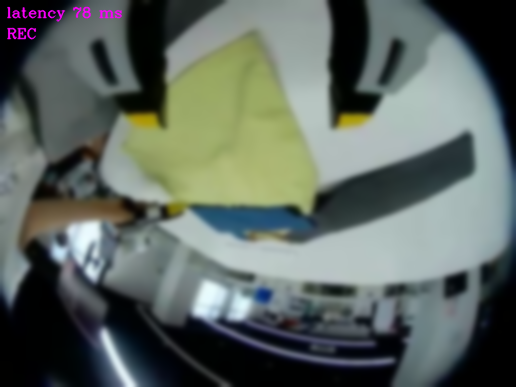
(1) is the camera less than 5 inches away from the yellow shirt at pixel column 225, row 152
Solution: no
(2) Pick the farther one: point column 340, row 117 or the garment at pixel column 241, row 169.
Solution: the garment at pixel column 241, row 169
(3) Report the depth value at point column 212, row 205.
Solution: ~16.0 inches
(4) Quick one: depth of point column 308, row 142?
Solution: ~7.5 inches
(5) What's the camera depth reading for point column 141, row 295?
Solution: ~154.7 inches
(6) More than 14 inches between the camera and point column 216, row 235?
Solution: yes
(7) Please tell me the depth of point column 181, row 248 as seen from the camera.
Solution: ~176.1 inches
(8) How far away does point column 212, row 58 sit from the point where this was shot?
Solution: ~5.1 inches
